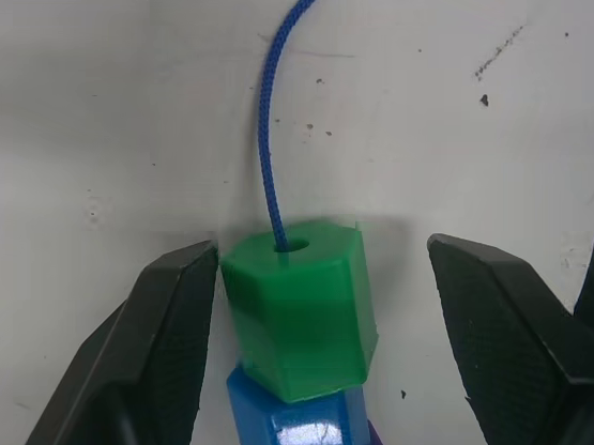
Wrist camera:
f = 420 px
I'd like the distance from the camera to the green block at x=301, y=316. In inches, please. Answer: 3.2
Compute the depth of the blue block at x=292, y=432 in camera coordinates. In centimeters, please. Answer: 9.1
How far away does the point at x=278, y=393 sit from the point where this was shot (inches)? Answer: 3.5
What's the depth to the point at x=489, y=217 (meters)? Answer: 0.112
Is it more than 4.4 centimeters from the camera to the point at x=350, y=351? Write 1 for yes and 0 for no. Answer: 1
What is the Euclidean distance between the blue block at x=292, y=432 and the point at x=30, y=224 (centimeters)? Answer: 7.8
